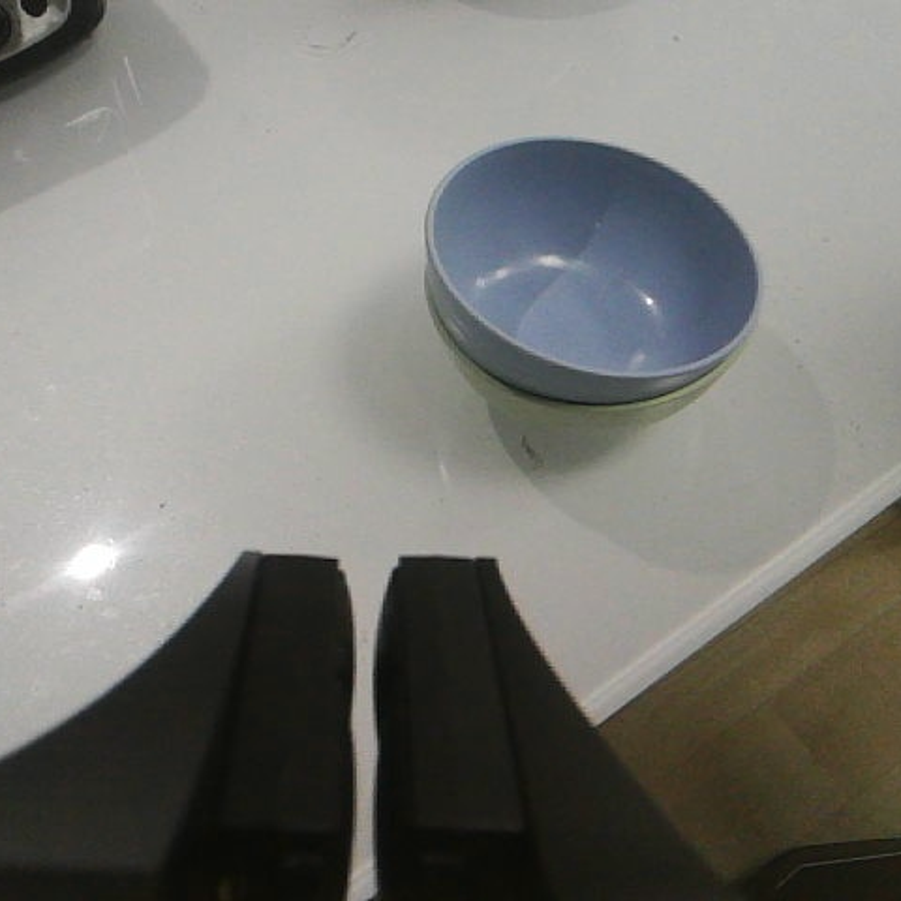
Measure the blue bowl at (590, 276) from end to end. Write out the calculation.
Actual size ≈ 13.3 cm
Endpoints: (428, 271), (755, 271)
Size in pixels = 755 − 428 = 327 px
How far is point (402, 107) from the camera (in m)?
0.531
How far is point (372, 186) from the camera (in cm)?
49.9
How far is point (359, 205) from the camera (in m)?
0.492
